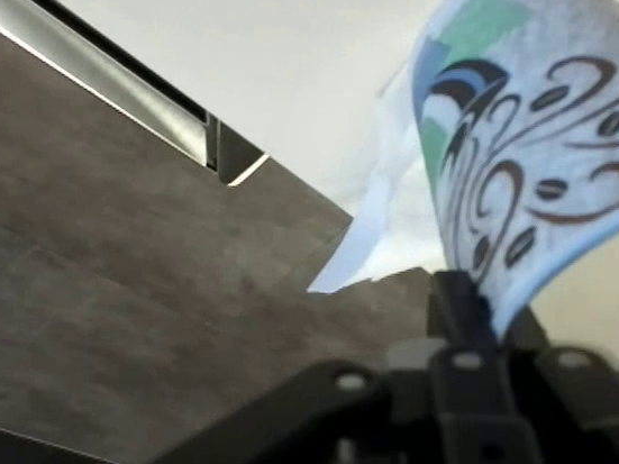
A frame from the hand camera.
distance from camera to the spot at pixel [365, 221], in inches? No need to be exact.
Approximately 13 inches.
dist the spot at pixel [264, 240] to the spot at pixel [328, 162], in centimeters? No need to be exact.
It's about 127 centimeters.
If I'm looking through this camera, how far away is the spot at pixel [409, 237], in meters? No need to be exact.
I'd estimate 0.31 meters.
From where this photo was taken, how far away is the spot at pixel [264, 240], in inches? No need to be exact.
I'd say 63 inches.
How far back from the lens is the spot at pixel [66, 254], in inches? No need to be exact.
The depth is 58 inches.
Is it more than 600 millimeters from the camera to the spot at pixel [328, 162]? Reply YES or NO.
NO
